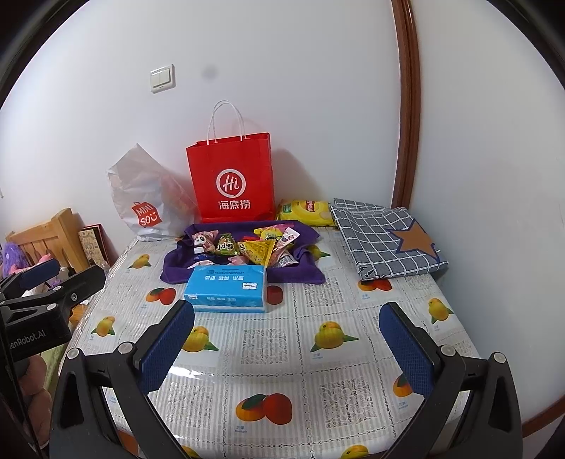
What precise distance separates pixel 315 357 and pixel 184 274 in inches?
13.27

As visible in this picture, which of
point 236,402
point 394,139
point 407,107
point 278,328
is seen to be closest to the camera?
point 236,402

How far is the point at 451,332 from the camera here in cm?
31.5

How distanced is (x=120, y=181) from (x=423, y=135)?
918 millimetres

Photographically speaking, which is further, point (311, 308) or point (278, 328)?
point (311, 308)

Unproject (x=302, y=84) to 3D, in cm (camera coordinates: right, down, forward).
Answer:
(4.6, -47.4, 53.7)

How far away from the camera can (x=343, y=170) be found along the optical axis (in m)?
0.698

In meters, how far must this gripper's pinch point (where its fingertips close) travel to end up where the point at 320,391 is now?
0.245

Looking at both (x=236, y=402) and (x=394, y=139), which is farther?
(x=394, y=139)

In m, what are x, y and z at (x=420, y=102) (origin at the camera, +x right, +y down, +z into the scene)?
(0.436, -0.451, 0.506)

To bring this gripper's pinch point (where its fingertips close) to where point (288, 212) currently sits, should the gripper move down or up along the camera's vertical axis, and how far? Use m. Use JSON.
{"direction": "up", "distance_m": 0.121}

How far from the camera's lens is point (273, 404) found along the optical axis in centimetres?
25.6

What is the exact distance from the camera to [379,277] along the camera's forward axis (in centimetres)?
44.9

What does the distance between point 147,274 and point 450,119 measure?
929mm

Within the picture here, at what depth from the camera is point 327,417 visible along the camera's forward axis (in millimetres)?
234

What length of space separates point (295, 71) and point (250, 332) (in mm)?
699

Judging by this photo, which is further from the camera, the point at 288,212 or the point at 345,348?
the point at 288,212

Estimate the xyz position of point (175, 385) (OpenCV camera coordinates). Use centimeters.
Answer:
(-18.6, 24.2, 26.8)

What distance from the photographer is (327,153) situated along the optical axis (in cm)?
66.5

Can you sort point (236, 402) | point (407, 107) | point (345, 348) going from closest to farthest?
point (236, 402), point (345, 348), point (407, 107)

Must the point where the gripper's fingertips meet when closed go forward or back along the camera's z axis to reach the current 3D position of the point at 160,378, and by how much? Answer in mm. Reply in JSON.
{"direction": "back", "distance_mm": 64}

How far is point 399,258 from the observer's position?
0.485 meters

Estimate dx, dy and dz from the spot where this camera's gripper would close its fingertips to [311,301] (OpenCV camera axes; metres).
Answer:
(0.048, 0.088, 0.299)

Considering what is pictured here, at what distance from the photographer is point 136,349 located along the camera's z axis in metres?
0.062

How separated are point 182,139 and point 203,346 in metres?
0.613

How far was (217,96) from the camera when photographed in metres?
0.538

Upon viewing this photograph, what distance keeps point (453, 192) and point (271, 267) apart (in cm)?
51.9
